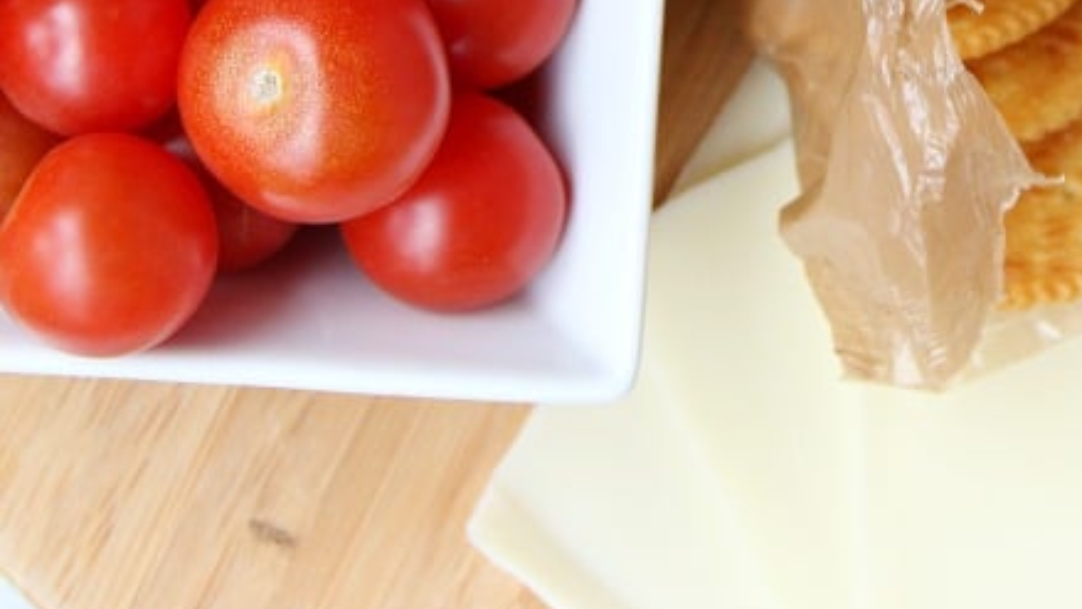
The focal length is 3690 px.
The cherry tomato seen at (314,87) and the stack of crackers seen at (1048,13): distance?
Answer:
around 11.2 cm
How far into the scene is the stack of crackers seen at (1048,13), counting from the camera?
Answer:
around 49.1 cm
Which is nearer to the camera, would you say: the cherry tomato seen at (314,87) or the spot at (462,486)?
Answer:
the cherry tomato seen at (314,87)
What depth would a depth sensor at the camera report for the spot at (348,516)?
Answer:
around 50.3 cm
Let me know the depth of the spot at (28,489).
Answer:
around 49.8 cm
How far into the scene is the spot at (299,519), counting from the camera?
Answer:
around 50.1 cm
